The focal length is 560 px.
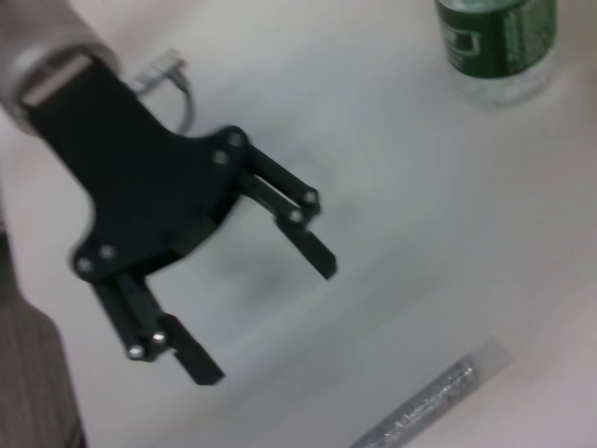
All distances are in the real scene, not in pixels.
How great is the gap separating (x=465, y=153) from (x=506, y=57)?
0.058 metres

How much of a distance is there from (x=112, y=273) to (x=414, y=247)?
16.7cm

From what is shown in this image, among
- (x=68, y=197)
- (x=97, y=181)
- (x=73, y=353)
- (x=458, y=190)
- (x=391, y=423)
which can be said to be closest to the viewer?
(x=97, y=181)

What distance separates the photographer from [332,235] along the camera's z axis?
340mm

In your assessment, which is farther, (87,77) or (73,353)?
(73,353)

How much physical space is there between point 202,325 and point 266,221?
0.248 feet

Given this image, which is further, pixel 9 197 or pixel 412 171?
pixel 9 197

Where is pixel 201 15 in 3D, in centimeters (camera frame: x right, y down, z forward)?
(-8.6, -17.4, 47.3)

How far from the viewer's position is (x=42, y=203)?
0.451 meters

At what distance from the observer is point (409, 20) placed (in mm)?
386

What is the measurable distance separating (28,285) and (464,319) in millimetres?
313

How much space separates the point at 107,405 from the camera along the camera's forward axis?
35.2cm

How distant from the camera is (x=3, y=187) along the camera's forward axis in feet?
1.573

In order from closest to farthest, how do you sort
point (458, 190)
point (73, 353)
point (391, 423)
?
point (391, 423) → point (458, 190) → point (73, 353)

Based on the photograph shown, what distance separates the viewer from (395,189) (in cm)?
33.7

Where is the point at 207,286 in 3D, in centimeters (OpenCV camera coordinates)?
(-6.2, 3.9, 35.9)

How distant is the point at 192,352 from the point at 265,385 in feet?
0.350

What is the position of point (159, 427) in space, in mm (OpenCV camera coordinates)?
(-85, 118, 332)

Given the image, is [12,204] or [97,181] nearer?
[97,181]

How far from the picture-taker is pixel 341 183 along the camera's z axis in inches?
13.88

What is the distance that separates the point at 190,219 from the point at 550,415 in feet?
0.603

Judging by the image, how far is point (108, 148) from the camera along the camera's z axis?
23.5cm

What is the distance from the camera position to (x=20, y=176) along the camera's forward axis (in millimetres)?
476
